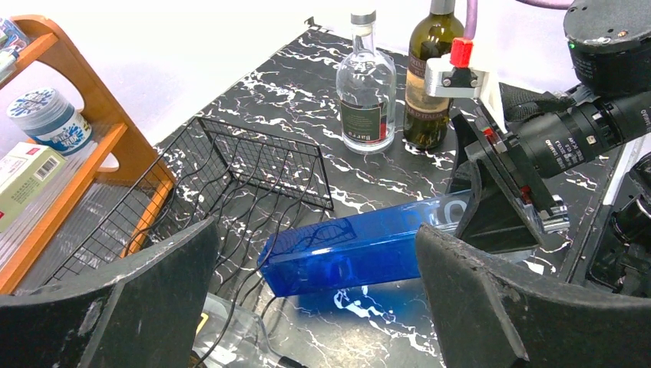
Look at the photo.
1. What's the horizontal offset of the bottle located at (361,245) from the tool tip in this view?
It comes to 4.4 cm right.
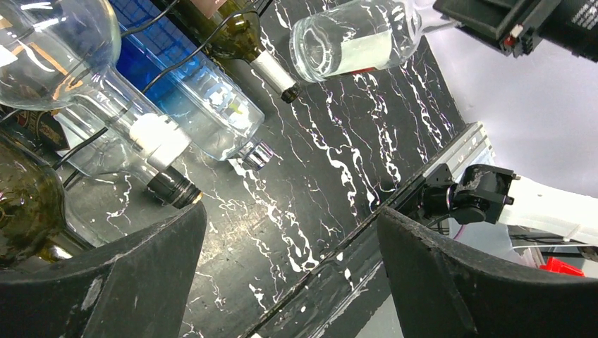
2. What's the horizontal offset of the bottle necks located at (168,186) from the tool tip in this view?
It comes to 11.7 cm left.
